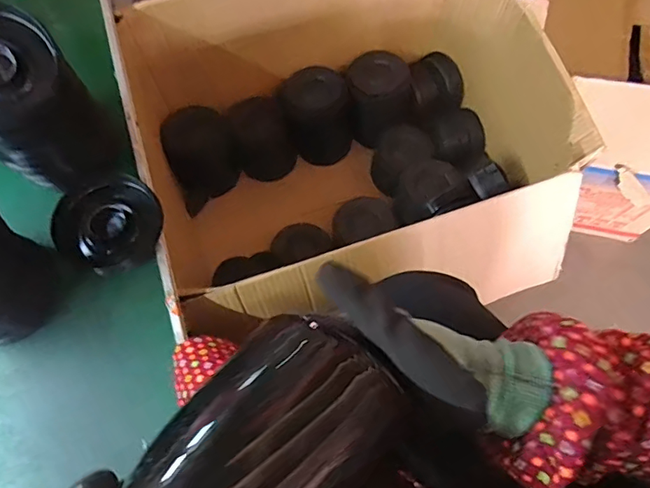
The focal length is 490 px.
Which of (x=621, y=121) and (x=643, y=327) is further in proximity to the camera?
(x=643, y=327)

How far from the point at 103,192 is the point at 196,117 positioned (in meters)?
0.42

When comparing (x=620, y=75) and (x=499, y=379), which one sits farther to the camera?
(x=620, y=75)

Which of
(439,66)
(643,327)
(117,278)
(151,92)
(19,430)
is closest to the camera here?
(19,430)

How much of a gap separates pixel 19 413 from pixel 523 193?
0.68 m

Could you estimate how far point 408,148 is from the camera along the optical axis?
993mm

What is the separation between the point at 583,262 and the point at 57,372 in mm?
1393

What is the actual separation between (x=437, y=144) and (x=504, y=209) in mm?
317

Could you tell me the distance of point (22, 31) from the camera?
52.3cm

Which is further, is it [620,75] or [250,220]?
[620,75]

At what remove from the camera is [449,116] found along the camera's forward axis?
3.257 ft

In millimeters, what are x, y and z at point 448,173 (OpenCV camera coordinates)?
(232, -129, 915)

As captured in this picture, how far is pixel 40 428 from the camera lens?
529 millimetres

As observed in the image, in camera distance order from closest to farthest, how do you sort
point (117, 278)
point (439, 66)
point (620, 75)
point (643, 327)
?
point (117, 278)
point (439, 66)
point (620, 75)
point (643, 327)

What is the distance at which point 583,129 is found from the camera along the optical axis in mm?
710

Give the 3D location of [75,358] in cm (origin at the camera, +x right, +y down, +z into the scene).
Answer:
(-28.4, 13.3, 56.4)

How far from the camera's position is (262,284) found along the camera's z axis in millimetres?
618

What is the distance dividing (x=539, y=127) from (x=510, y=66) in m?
0.12

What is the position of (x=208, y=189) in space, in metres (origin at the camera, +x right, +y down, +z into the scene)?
(-0.244, -0.112, 1.053)

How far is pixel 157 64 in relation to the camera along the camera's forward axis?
34.52 inches

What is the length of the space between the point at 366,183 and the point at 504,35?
0.38m

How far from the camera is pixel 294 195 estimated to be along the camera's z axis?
1069 millimetres

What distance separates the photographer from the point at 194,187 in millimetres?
1032
